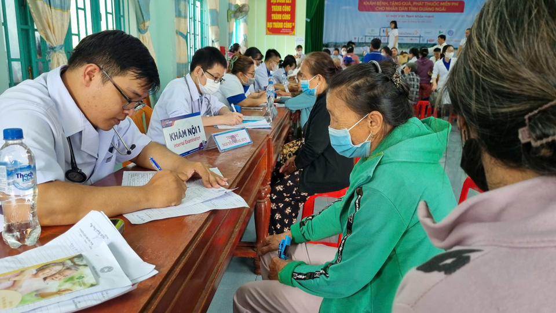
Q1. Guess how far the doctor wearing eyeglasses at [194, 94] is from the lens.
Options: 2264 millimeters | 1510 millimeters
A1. 2264 millimeters

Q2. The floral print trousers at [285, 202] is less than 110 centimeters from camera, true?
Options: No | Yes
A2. No

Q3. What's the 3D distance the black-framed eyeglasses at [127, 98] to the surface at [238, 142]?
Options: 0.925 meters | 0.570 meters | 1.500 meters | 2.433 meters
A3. 0.570 meters

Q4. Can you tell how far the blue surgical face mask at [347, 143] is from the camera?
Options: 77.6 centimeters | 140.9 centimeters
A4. 140.9 centimeters

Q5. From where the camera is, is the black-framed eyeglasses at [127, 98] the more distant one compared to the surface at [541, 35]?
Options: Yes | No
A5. Yes

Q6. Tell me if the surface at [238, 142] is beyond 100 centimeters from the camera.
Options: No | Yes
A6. Yes

